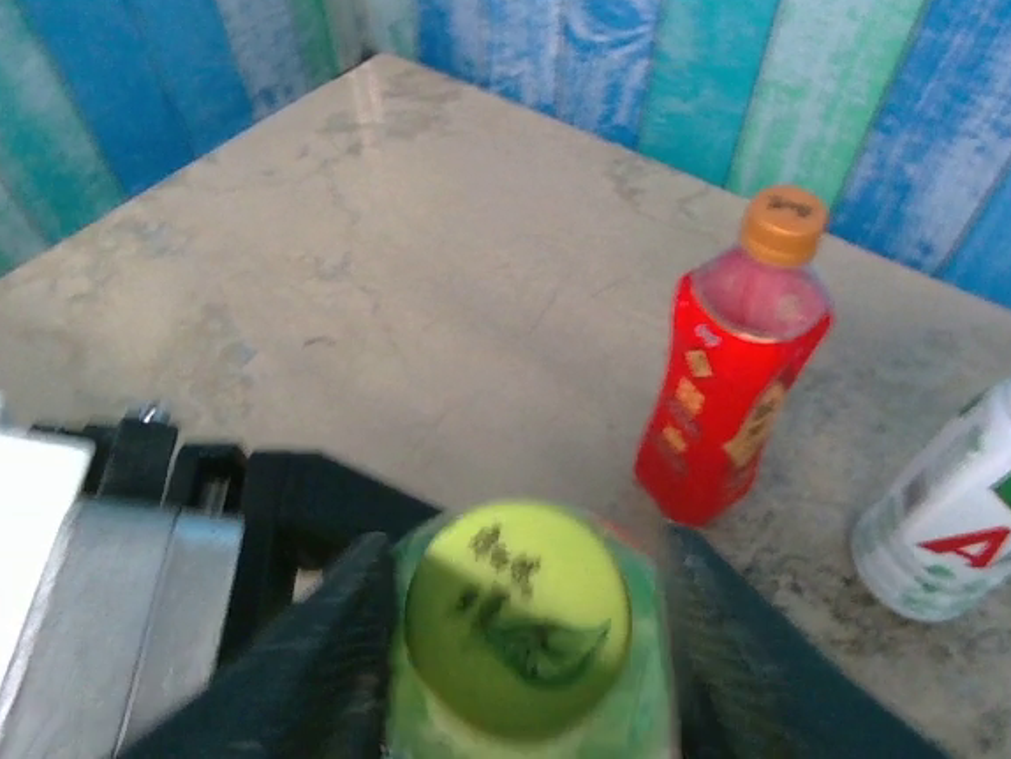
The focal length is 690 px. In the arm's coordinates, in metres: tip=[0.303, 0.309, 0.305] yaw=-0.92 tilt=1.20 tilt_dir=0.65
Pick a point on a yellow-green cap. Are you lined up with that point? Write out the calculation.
Yellow-green cap: at (516, 618)
Where the gripper would land, going straight down: (530, 567)
Gap right in the picture: about -0.002 m
Gap up in the picture: about -0.010 m
Picture right, in the arm's axes = (cos(yaw), sin(yaw)) = (cos(-0.92), sin(-0.92)) = (0.606, -0.796)
Picture up, in the arm's axes = (-sin(yaw), cos(yaw)) = (0.796, 0.606)
Move = gap right * picture right + gap up * picture up = -0.002 * (0.606, -0.796) + (-0.010) * (0.796, 0.606) = (-0.009, -0.004) m
Target = tip + move = (0.303, 0.309) + (-0.009, -0.004) = (0.294, 0.305) m
Distance to move = sqrt((-0.009)^2 + (-0.004)^2) = 0.010 m
Lined up (within 0.02 m)? 0.010 < 0.02, so yes
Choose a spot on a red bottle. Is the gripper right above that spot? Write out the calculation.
Red bottle: at (731, 390)
Where the gripper would land, going straight down: (530, 567)
Gap right in the picture: about 0.090 m
Gap up in the picture: about 0.144 m
Picture right, in the arm's axes = (cos(yaw), sin(yaw)) = (cos(-0.92), sin(-0.92)) = (0.606, -0.796)
Picture up, in the arm's axes = (-sin(yaw), cos(yaw)) = (0.796, 0.606)
Move = gap right * picture right + gap up * picture up = 0.090 * (0.606, -0.796) + 0.144 * (0.796, 0.606) = (0.169, 0.016) m
Target = tip + move = (0.303, 0.309) + (0.169, 0.016) = (0.472, 0.325) m
Distance to move = sqrt(0.169^2 + 0.016^2) = 0.170 m
Lined up (within 0.02 m)? 0.170 >= 0.02, so no
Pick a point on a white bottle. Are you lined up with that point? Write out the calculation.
White bottle: at (987, 504)
Where the gripper would land, going straight down: (530, 567)
Gap right in the picture: about 0.194 m
Gap up in the picture: about 0.098 m
Picture right, in the arm's axes = (cos(yaw), sin(yaw)) = (cos(-0.92), sin(-0.92)) = (0.606, -0.796)
Picture up, in the arm's axes = (-sin(yaw), cos(yaw)) = (0.796, 0.606)
Move = gap right * picture right + gap up * picture up = 0.194 * (0.606, -0.796) + 0.098 * (0.796, 0.606) = (0.196, -0.095) m
Target = tip + move = (0.303, 0.309) + (0.196, -0.095) = (0.499, 0.214) m
Distance to move = sqrt(0.196^2 + (-0.095)^2) = 0.218 m
Lined up (within 0.02 m)? 0.218 >= 0.02, so no
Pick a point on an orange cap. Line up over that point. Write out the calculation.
Orange cap: at (782, 226)
Where the gripper would land, going straight down: (530, 567)
Gap right in the picture: about 0.095 m
Gap up in the picture: about 0.163 m
Picture right, in the arm's axes = (cos(yaw), sin(yaw)) = (cos(-0.92), sin(-0.92)) = (0.606, -0.796)
Picture up, in the arm's axes = (-sin(yaw), cos(yaw)) = (0.796, 0.606)
Move = gap right * picture right + gap up * picture up = 0.095 * (0.606, -0.796) + 0.163 * (0.796, 0.606) = (0.187, 0.023) m
Target = tip + move = (0.303, 0.309) + (0.187, 0.023) = (0.490, 0.332) m
Distance to move = sqrt(0.187^2 + 0.023^2) = 0.188 m
Already lined up (within 0.02 m)? 0.188 >= 0.02, so no
